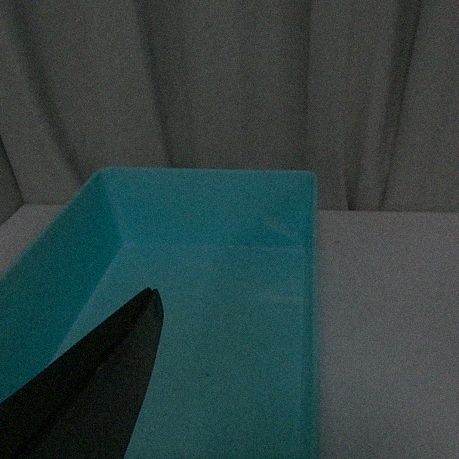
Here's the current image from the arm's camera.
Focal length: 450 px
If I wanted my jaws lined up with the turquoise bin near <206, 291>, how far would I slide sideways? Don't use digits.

left ten centimetres

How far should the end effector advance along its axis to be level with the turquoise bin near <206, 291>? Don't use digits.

twenty-seven centimetres

